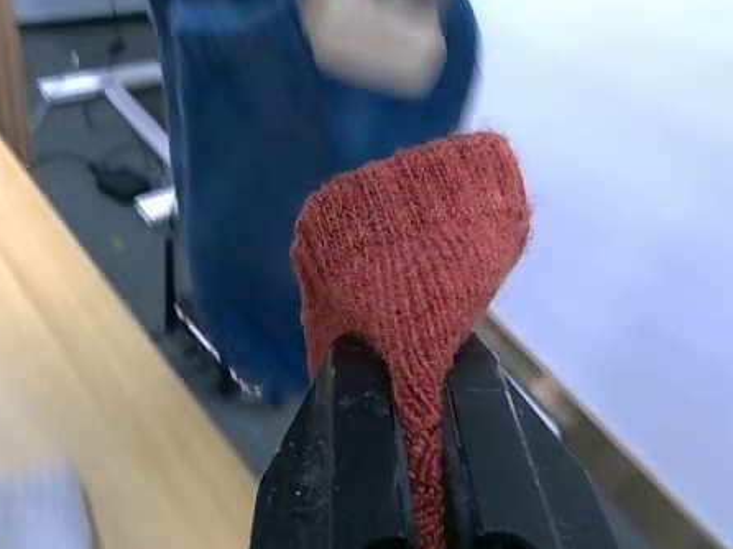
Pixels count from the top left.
(1) Check: pixel (390, 461) nearer than 80 mm to camera? Write 1 for yes and 0 for no.
Solution: 1
(2) What margin of depth does pixel (56, 521) have over pixel (441, 461)? In mm, please.
Solution: 153
(3) Checking: how far is pixel (56, 521) from pixel (488, 268)? In mm, please.
Solution: 205
(4) What's the length of the vector from pixel (479, 357) to pixel (441, 461)? In mm, please.
Solution: 15
(5) how far apart pixel (390, 461) and pixel (273, 474)
In mm, please.
Solution: 11
(6) What's the depth of pixel (273, 474) in this frame? In mm, please.
Solution: 63
